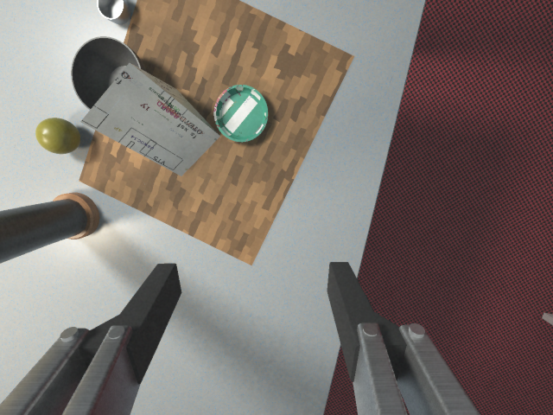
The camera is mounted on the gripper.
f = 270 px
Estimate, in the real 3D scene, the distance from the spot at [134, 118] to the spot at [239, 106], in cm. 16.8 cm.
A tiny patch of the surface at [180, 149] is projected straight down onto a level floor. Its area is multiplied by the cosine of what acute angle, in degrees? 51 degrees.
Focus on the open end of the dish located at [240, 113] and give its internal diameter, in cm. 8.5 cm.
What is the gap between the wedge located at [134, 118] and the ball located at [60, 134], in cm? 10.0 cm.
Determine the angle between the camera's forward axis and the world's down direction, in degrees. 11 degrees.
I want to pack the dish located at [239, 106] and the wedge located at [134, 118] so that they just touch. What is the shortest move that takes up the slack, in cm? 1.0 cm.
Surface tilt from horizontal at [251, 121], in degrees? 0 degrees.
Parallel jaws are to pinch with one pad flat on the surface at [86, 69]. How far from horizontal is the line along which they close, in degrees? 20 degrees.
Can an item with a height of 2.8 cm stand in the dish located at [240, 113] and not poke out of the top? Nope.
